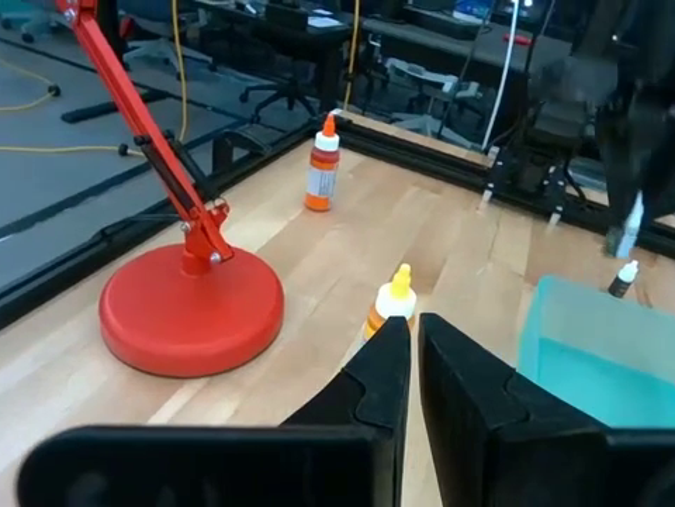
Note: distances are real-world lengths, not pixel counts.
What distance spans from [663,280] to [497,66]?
22.80 inches

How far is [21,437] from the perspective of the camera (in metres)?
0.298

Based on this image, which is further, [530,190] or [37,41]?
[37,41]

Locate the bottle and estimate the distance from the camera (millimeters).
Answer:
(630, 227), 305 millimeters

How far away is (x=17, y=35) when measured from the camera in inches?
151.04

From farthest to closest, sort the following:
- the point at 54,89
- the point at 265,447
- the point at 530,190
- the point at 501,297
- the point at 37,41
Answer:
the point at 37,41 → the point at 54,89 → the point at 530,190 → the point at 501,297 → the point at 265,447

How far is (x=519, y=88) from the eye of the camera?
88.9 cm

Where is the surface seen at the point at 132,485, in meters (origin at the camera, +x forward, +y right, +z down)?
(0.036, -0.016, 0.018)

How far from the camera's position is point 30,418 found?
309mm

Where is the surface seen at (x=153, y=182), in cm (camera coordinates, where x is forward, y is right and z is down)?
(233.9, -90.5, -35.2)

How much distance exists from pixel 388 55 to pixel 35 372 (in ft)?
3.161

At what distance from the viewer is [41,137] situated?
2543 mm

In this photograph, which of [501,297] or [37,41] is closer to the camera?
[501,297]

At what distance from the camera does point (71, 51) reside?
12.306 ft

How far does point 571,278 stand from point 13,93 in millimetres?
3446

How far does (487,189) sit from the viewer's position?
68.5cm

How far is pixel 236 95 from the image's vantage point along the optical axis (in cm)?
355.3

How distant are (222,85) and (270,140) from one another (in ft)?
10.846
